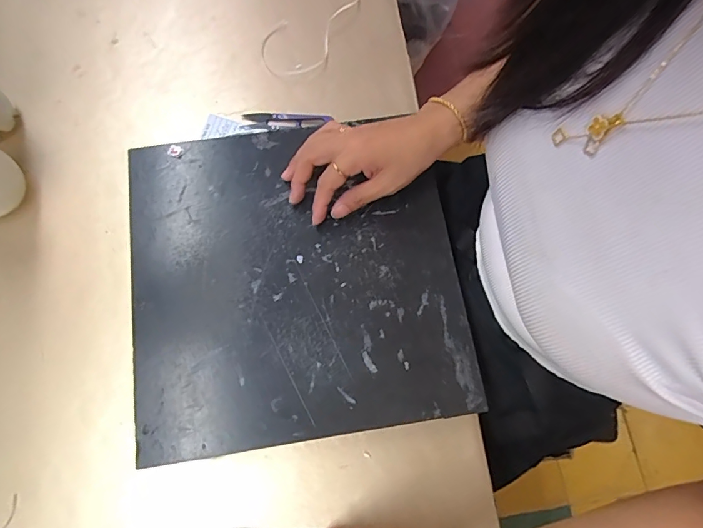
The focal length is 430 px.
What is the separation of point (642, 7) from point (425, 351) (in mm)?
283

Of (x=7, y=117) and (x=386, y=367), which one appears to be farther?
(x=7, y=117)

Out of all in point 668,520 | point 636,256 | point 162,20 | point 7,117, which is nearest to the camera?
point 636,256

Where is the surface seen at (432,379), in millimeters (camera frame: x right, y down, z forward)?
(72, 103, 384)

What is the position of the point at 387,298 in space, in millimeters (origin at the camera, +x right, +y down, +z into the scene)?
(34, 32, 404)

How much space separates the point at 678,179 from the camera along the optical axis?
0.190m

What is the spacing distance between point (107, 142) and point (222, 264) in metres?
0.199

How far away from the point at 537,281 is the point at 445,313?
0.147m

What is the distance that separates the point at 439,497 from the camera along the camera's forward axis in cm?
37.2

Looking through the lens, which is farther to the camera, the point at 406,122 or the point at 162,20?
the point at 162,20

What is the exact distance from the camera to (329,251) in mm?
413

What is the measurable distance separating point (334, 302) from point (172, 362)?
152 mm

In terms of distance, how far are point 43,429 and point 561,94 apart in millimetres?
486

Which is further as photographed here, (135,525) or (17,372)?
(17,372)

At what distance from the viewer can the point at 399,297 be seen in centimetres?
40.4

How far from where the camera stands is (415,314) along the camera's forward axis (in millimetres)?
400

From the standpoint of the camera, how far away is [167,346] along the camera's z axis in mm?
382

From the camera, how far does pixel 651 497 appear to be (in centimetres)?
31.4

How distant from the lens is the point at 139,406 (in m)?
0.370

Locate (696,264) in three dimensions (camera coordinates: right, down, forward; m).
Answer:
(0.148, 0.000, 0.185)

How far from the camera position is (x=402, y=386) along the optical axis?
0.382 meters

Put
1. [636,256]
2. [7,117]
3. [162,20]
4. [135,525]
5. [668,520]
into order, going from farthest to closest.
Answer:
[162,20] > [7,117] > [135,525] > [668,520] > [636,256]

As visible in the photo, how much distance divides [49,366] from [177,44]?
37.0cm
